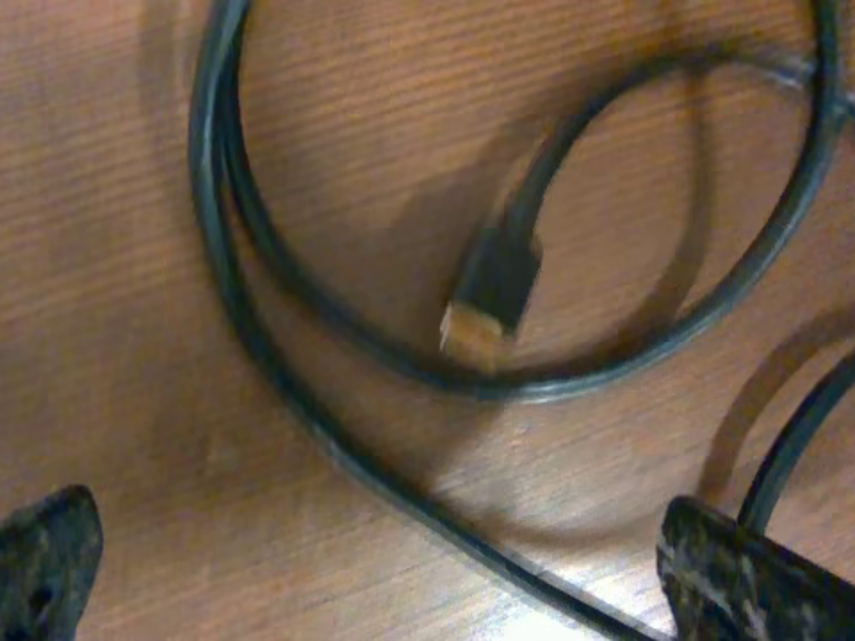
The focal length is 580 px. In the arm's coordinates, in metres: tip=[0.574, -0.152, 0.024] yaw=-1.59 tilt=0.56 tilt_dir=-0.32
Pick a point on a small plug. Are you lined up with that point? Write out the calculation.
Small plug: at (487, 305)
Going straight down, the gripper lands at: (361, 496)
Offset right in the picture ≈ 0.026 m
Offset up in the picture ≈ 0.042 m
Picture right, in the arm's axes = (cos(yaw), sin(yaw)) = (cos(-1.59), sin(-1.59)) = (-0.019, -1.000)
Picture up, in the arm's axes = (-sin(yaw), cos(yaw)) = (1.000, -0.019)
Move = offset right × picture right + offset up × picture up = 0.026 × (-0.019, -1.000) + 0.042 × (1.000, -0.019) = (0.042, -0.027) m
Target = tip + move = (0.574, -0.152) + (0.042, -0.027) = (0.616, -0.179) m
Length of the move = √(0.042² + (-0.027)²) = 0.050 m
Lined up (within 0.02 m)? 0.050 ≥ 0.02, so no
